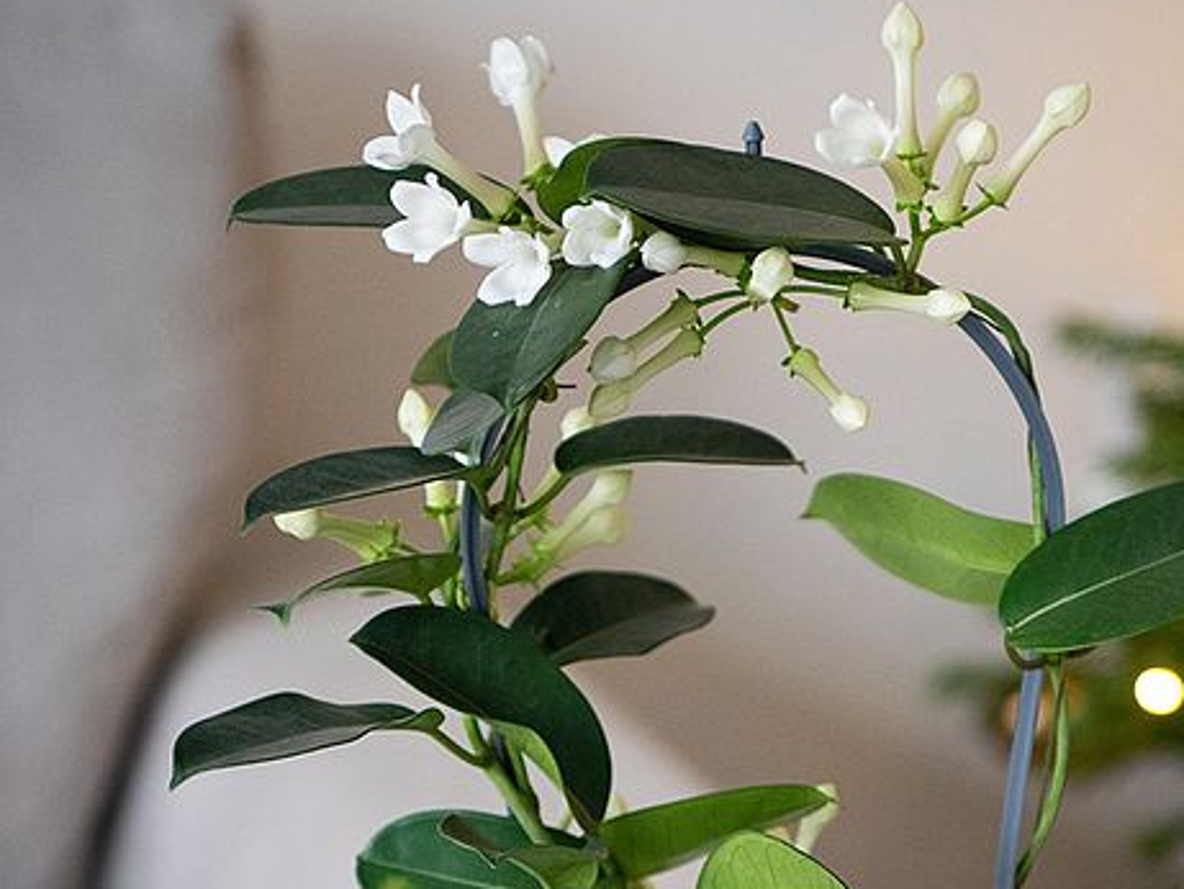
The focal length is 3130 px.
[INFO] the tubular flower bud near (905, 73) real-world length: 37 mm
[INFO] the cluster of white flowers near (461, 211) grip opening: 58 mm
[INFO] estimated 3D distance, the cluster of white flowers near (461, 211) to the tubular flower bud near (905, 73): 120 mm
